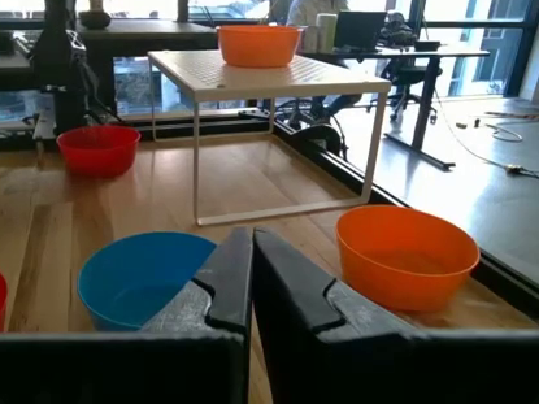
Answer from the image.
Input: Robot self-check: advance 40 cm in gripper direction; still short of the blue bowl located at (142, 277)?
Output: No.
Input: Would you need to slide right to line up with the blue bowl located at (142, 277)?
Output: No.
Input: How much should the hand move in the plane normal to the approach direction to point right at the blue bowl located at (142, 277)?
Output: Left: 7.5 cm; down: 16.0 cm.
